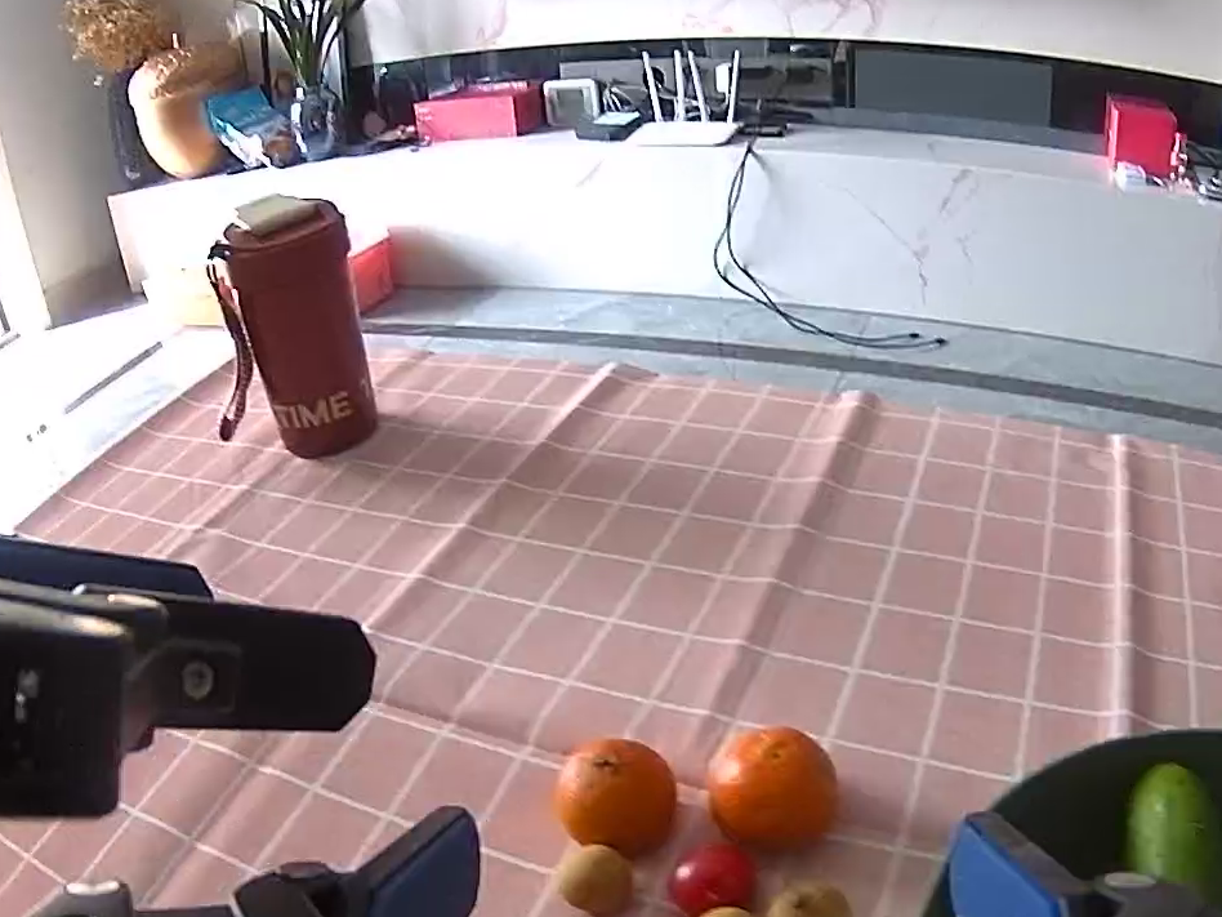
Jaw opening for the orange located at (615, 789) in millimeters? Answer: Roughly 43mm.
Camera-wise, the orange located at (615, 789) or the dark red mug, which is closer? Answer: The orange.
